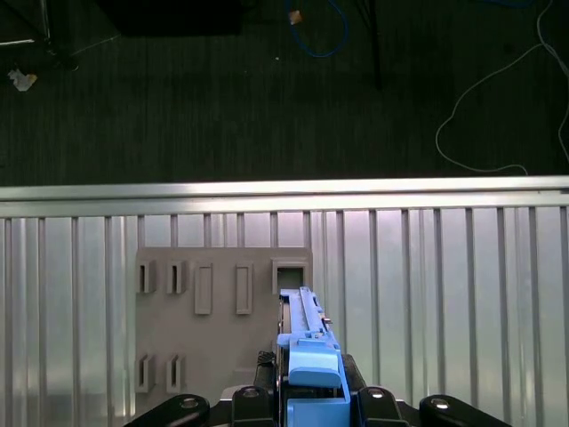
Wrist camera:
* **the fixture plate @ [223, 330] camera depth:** 41 cm
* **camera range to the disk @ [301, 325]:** 17 cm
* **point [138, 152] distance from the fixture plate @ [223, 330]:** 99 cm
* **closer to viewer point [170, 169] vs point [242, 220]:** point [242, 220]
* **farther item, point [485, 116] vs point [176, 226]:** point [485, 116]
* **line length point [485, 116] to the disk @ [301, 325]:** 140 cm
